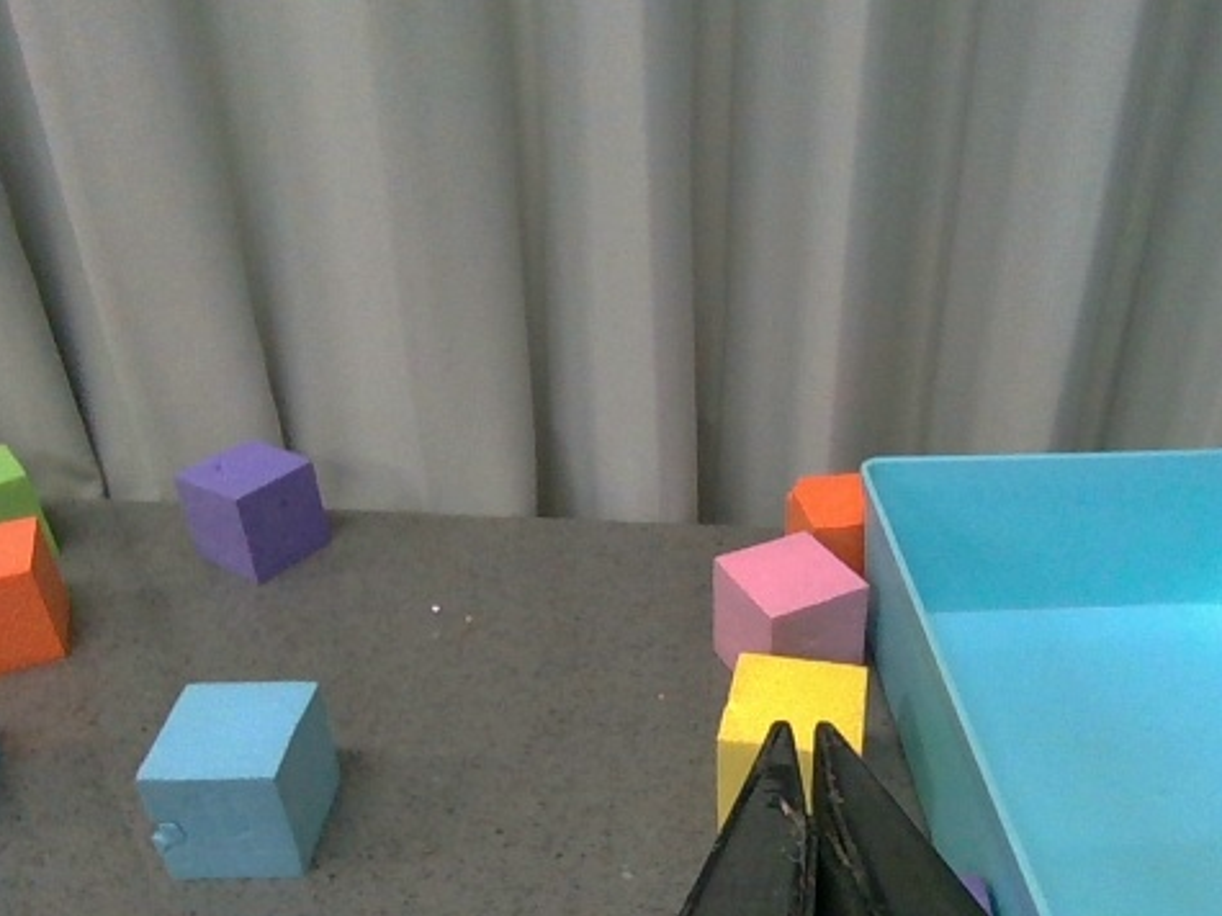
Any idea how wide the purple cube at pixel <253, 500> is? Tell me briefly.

Looks like 8.4 cm.

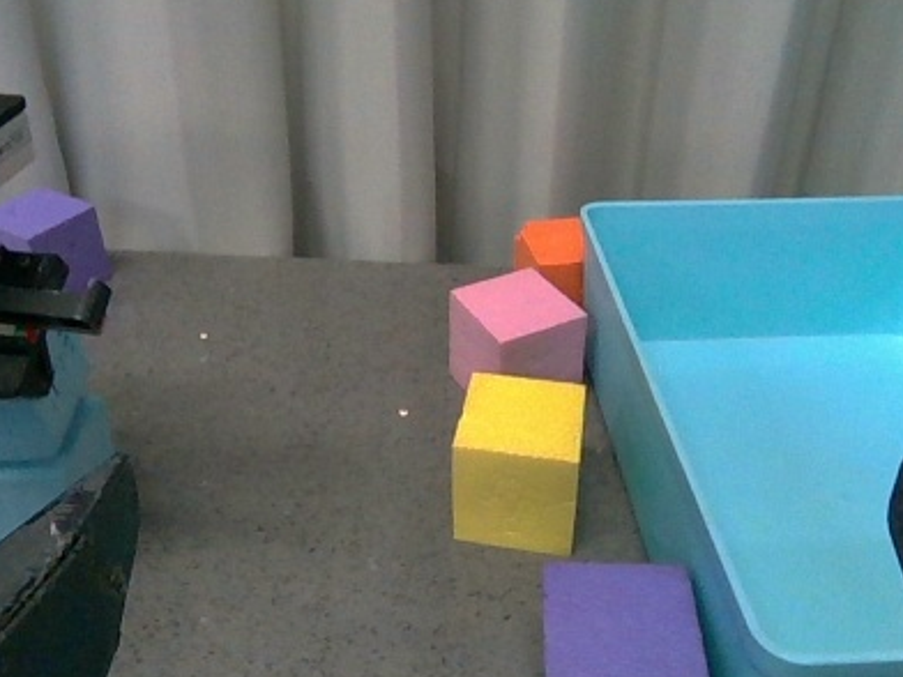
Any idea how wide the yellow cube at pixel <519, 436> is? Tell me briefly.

Looks like 5.9 cm.

